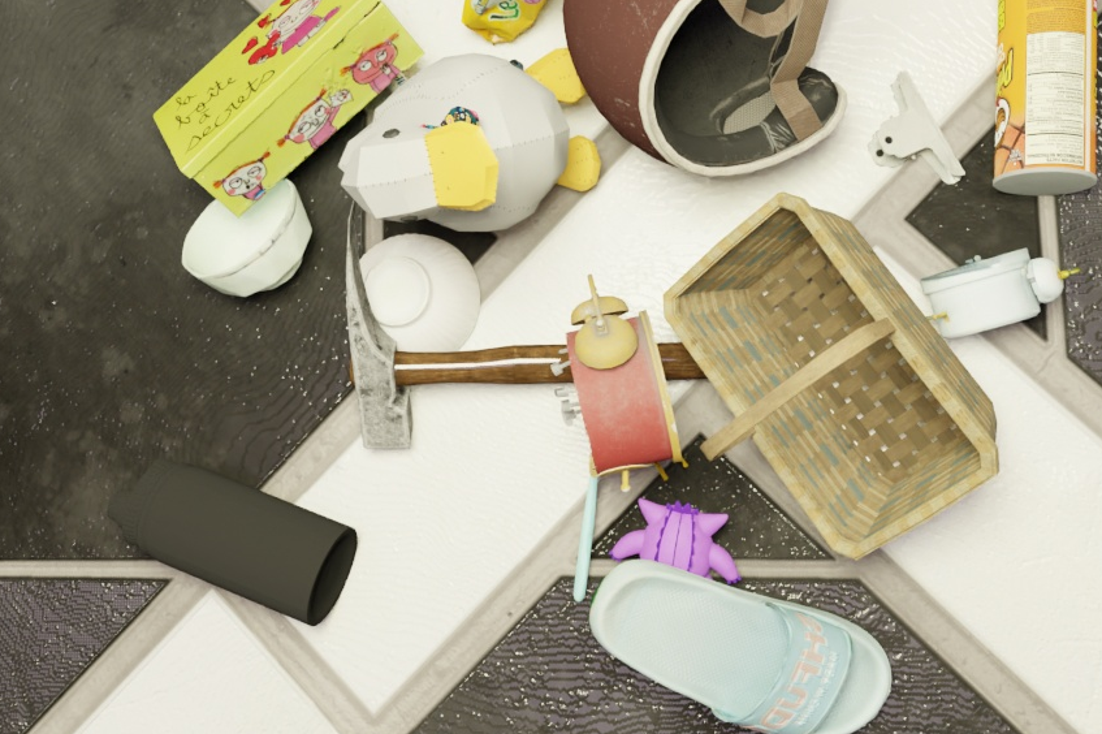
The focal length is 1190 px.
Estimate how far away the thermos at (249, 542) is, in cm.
100.5
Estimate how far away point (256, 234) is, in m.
1.008
